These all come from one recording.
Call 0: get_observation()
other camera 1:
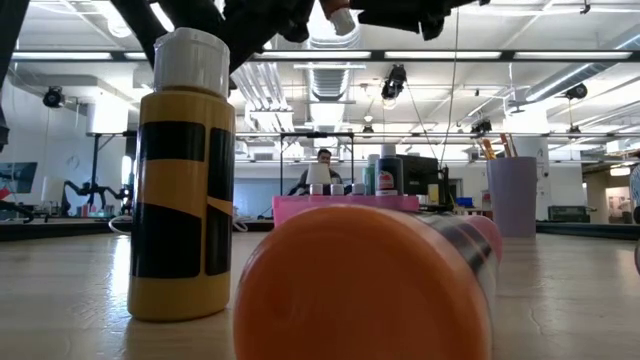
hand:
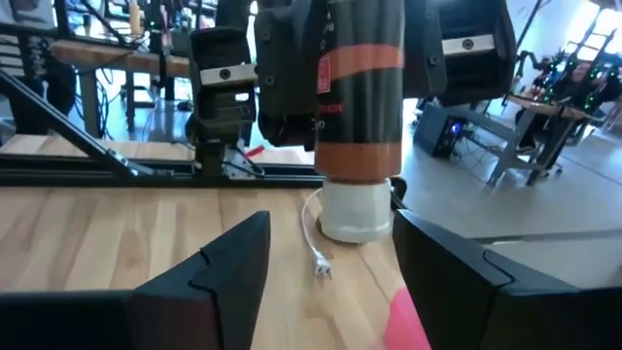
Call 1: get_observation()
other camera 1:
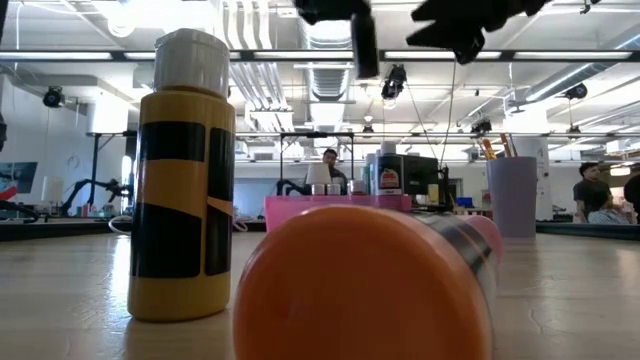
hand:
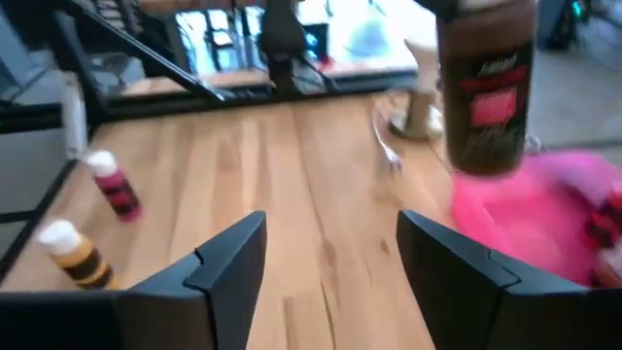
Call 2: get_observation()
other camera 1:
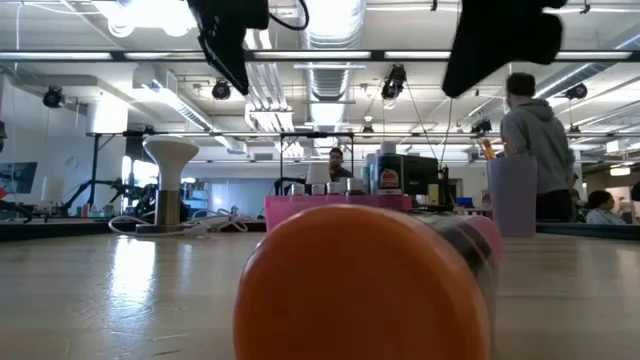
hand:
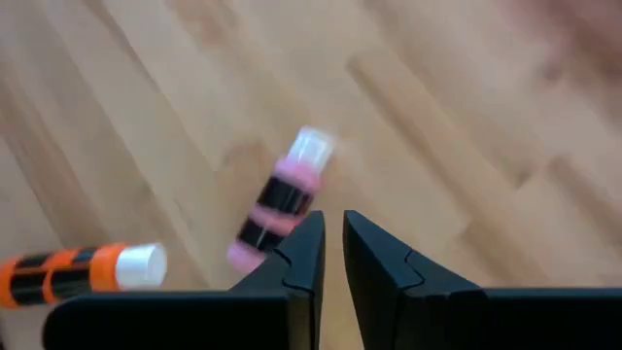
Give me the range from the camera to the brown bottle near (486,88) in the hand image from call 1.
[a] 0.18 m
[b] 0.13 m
b

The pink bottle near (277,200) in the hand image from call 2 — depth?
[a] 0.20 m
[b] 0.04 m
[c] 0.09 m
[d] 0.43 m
a

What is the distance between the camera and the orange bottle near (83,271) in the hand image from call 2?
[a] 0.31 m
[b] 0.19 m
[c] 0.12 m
b

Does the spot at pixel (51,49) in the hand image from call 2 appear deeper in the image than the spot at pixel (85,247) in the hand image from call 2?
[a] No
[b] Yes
b

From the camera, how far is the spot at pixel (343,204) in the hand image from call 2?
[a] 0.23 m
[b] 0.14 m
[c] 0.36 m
a

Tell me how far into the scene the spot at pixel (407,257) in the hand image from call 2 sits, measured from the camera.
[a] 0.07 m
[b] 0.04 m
a

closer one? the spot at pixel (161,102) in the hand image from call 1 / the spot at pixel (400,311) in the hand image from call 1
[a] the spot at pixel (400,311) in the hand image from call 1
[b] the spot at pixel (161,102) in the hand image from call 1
a

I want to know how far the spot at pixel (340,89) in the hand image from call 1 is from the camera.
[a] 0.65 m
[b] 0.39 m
a

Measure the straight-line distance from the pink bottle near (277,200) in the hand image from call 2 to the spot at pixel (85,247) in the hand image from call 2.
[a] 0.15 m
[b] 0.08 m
a

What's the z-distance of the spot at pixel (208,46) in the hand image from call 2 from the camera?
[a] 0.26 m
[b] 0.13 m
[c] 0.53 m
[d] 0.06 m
a

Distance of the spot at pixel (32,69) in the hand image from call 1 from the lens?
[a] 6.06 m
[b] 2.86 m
b

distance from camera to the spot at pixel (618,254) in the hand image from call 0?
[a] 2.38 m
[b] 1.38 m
a

